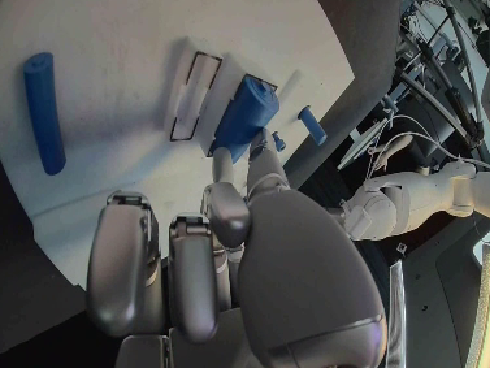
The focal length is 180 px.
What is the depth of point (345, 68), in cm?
20.6
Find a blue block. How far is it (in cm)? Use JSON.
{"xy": [246, 113], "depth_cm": 11.3}
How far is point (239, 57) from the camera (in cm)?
10.8
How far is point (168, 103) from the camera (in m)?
0.099
